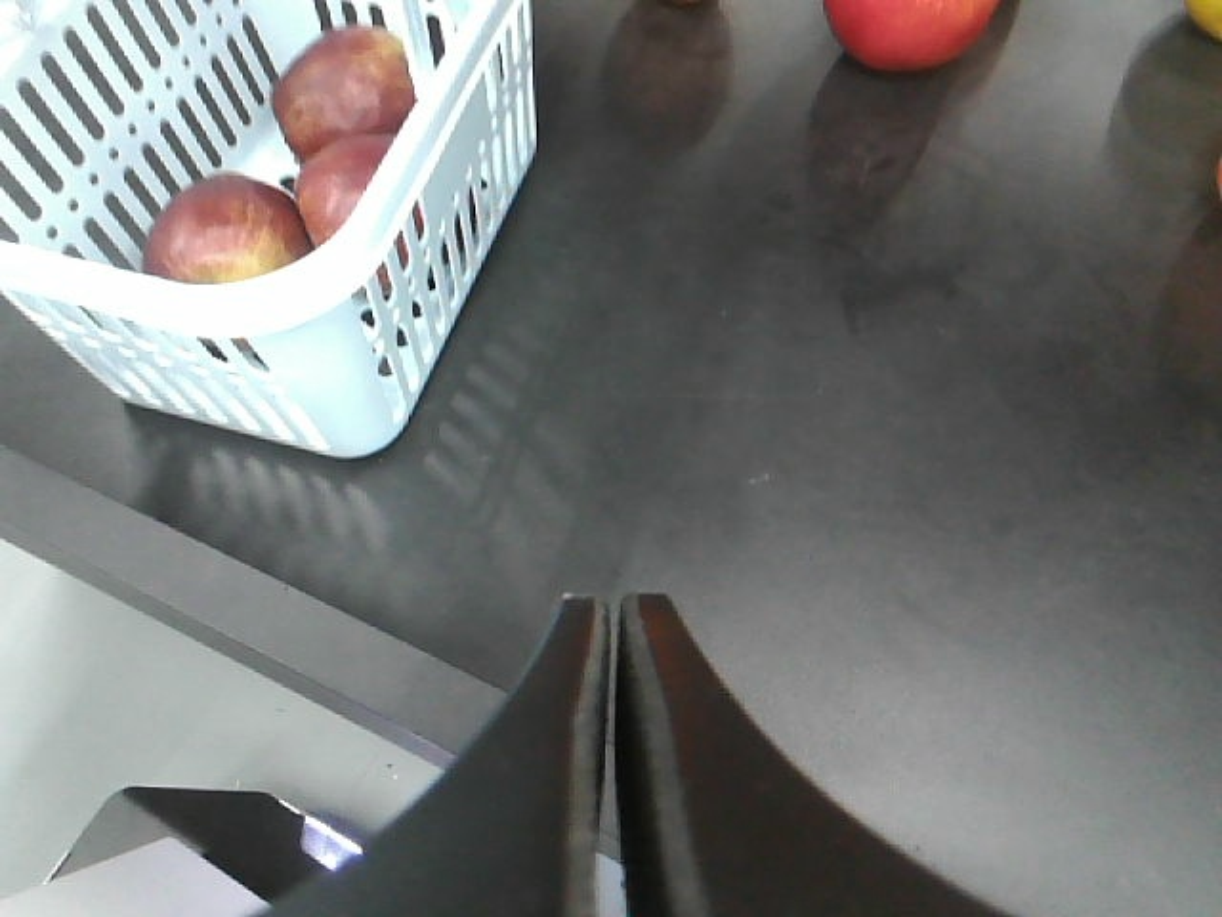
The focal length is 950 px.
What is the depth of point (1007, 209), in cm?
46.2
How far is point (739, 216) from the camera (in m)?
0.466
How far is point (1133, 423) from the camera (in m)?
0.393
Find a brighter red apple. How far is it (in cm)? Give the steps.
Location: (884, 33)
Endpoints: (835, 35), (980, 35)
Size in pixels = 980 - 835 = 145 px
True size ~ 7.0 cm
Depth = focal length * true size / size in pixels = 950 * 7.0 / 145 = 45.9 cm
